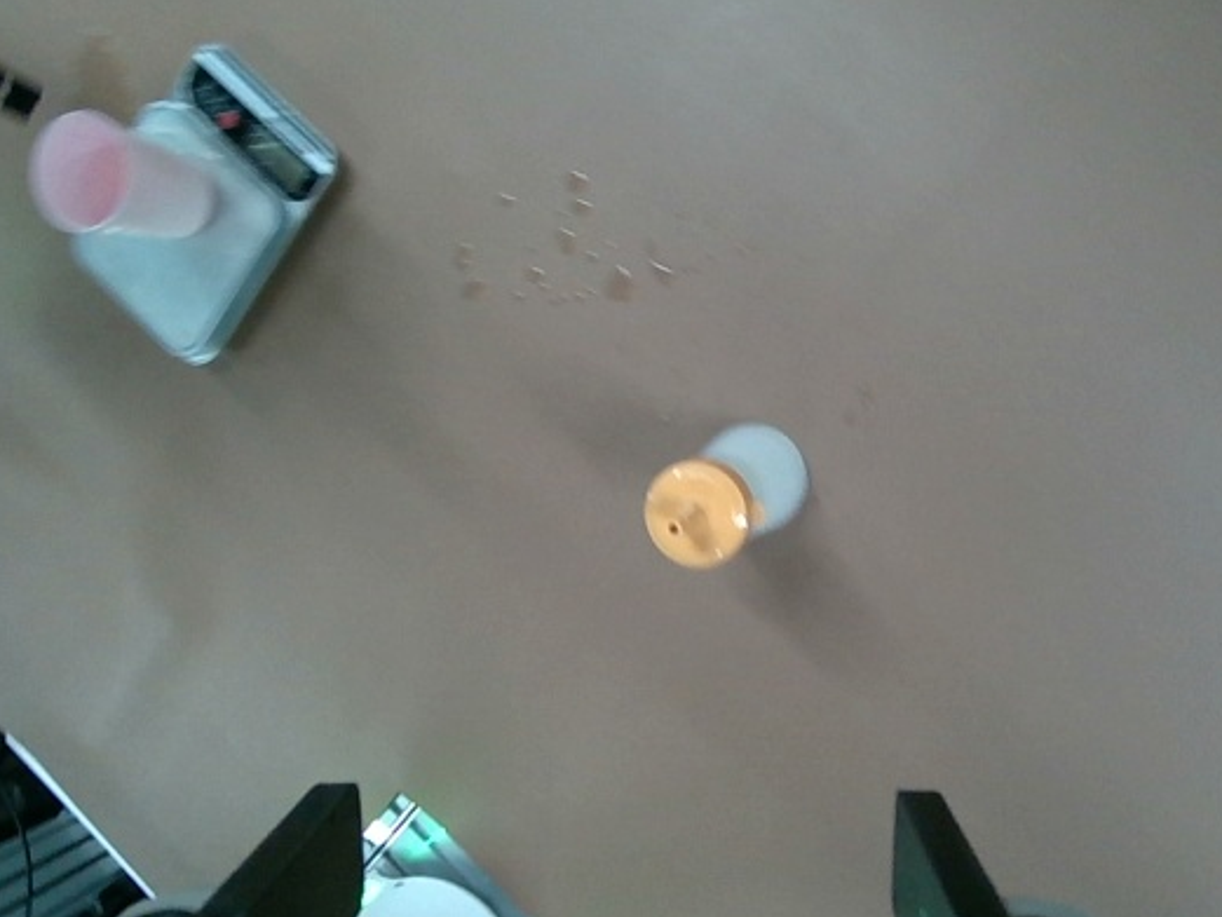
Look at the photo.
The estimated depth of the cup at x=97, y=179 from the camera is 0.589 meters.
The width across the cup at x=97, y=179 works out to 0.067 meters.
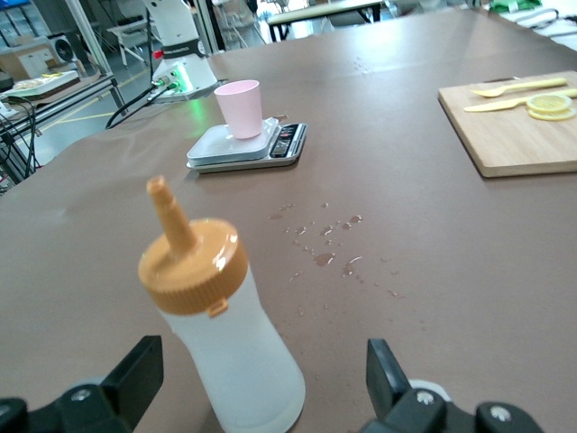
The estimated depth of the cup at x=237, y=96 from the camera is 0.558 meters.
